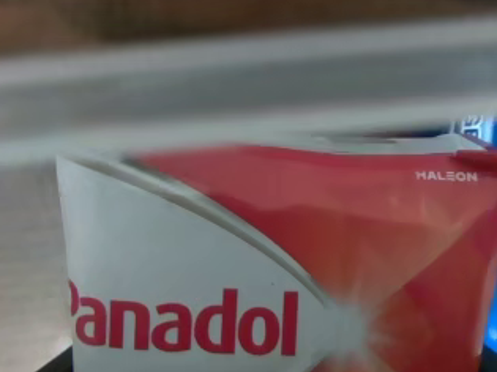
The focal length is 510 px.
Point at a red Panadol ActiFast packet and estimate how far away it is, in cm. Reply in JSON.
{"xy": [283, 265], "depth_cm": 7.0}
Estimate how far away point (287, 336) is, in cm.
7.0
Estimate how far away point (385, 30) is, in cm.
12.9
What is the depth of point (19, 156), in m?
0.130
